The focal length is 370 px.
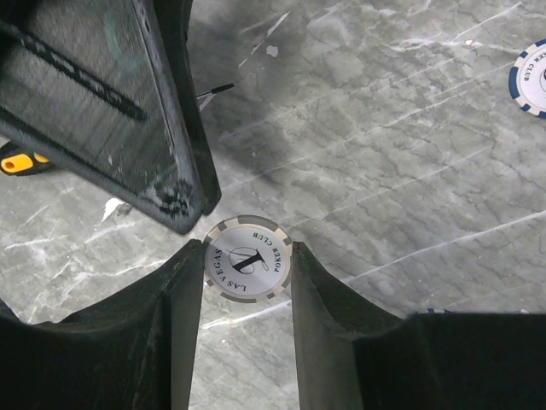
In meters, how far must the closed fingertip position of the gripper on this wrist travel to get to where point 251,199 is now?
0.078

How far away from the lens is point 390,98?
0.207 meters

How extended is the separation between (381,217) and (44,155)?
6.68 inches

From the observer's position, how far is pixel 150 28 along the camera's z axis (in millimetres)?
99

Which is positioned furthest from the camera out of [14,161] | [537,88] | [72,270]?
[72,270]

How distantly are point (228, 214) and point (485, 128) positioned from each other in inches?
5.97

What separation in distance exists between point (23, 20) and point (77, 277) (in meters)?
0.193

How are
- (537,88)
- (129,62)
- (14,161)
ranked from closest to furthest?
1. (129,62)
2. (537,88)
3. (14,161)

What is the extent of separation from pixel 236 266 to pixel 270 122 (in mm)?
100

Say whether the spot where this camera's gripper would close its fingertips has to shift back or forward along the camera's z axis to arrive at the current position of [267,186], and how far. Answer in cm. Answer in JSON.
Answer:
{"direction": "forward", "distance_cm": 7.3}

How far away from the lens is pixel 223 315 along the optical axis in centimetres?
23.3

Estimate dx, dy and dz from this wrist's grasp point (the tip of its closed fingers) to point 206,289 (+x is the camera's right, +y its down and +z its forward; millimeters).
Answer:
(-32, 35, 84)

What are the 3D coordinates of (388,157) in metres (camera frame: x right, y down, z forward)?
(0.065, -0.027, 0.209)

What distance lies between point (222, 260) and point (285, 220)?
0.077m

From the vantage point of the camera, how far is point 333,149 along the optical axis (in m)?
0.214

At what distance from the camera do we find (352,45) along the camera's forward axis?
207 millimetres

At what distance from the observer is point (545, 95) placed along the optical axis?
192 millimetres

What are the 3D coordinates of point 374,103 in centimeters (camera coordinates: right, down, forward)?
(5.6, -5.7, 20.8)

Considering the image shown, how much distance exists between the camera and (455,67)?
20.0 cm

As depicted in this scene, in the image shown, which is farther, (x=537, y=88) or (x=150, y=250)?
(x=150, y=250)

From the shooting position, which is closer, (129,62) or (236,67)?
(129,62)

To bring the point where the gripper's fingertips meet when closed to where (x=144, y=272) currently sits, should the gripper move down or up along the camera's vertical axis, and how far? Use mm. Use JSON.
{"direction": "down", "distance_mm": 26}

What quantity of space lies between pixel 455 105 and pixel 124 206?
0.206m

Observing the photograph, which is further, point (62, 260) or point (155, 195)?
point (62, 260)

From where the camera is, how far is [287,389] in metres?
0.231

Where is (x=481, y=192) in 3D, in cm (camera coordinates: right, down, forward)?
(11.3, -0.7, 20.3)

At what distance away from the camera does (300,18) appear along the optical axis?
0.211 m
